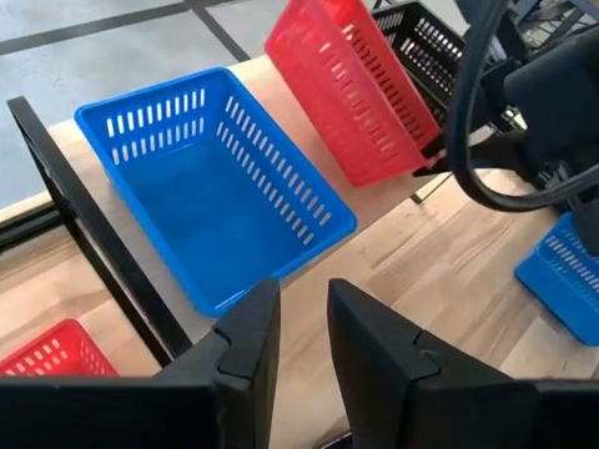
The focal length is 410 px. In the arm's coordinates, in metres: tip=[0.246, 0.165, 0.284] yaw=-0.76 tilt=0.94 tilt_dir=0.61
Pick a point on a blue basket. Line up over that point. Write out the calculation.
Blue basket: pixel (215, 198)
Going straight down, the gripper lands at: (198, 424)
Error right in the picture ≈ -0.016 m (measured in the arm's xy plane; from this camera angle, the point appears right of the landing spot)
Error up in the picture ≈ 0.137 m
Picture right, in the arm's axes = (cos(yaw), sin(yaw)) = (cos(-0.76), sin(-0.76)) = (0.725, -0.689)
Picture up, in the arm's axes = (-sin(yaw), cos(yaw)) = (0.689, 0.725)
Move = error right × picture right + error up × picture up = -0.016 × (0.725, -0.689) + 0.137 × (0.689, 0.725) = (0.083, 0.110) m
Goal = tip + move = (0.246, 0.165) + (0.083, 0.110) = (0.329, 0.275) m
Distance to move = √(0.083² + 0.110²) = 0.138 m
Lined up before the move (within 0.02 m)? 0.138 ≥ 0.02, so no
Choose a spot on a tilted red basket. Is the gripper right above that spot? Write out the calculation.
Tilted red basket: pixel (352, 86)
Going straight down, the gripper lands at: (198, 424)
Error right in the picture ≈ 0.070 m
Error up in the picture ≈ 0.203 m
Picture right, in the arm's axes = (cos(yaw), sin(yaw)) = (cos(-0.76), sin(-0.76)) = (0.725, -0.689)
Picture up, in the arm's axes = (-sin(yaw), cos(yaw)) = (0.689, 0.725)
Move = error right × picture right + error up × picture up = 0.070 × (0.725, -0.689) + 0.203 × (0.689, 0.725) = (0.191, 0.099) m
Goal = tip + move = (0.246, 0.165) + (0.191, 0.099) = (0.437, 0.264) m
Distance to move = √(0.191² + 0.099²) = 0.215 m
Lined up (within 0.02 m)? 0.215 ≥ 0.02, so no
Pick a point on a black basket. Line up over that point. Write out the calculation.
Black basket: pixel (428, 36)
Going straight down, the gripper lands at: (198, 424)
Error right in the picture ≈ 0.185 m
Error up in the picture ≈ 0.354 m
Picture right, in the arm's axes = (cos(yaw), sin(yaw)) = (cos(-0.76), sin(-0.76)) = (0.725, -0.689)
Picture up, in the arm's axes = (-sin(yaw), cos(yaw)) = (0.689, 0.725)
Move = error right × picture right + error up × picture up = 0.185 × (0.725, -0.689) + 0.354 × (0.689, 0.725) = (0.378, 0.129) m
Goal = tip + move = (0.246, 0.165) + (0.378, 0.129) = (0.624, 0.294) m
Distance to move = √(0.378² + 0.129²) = 0.399 m
Lined up before the move (within 0.02 m)? 0.399 ≥ 0.02, so no
